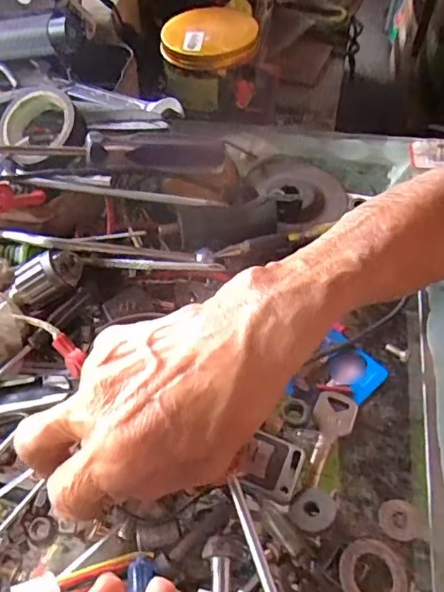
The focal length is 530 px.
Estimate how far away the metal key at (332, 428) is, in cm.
29.2
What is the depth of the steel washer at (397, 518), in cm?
27.0
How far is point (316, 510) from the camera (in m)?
0.265
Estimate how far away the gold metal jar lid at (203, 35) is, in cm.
44.6
